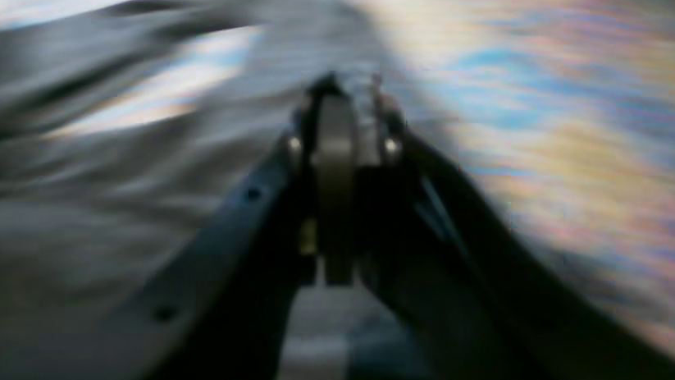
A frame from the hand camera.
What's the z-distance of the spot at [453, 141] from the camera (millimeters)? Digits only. 342
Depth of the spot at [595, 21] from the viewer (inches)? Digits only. 18.4
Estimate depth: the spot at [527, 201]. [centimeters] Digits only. 32.0
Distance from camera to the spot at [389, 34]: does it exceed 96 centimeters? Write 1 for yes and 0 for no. 0
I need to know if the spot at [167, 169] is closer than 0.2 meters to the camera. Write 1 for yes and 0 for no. 0
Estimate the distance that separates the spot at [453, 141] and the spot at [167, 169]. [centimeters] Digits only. 20.6
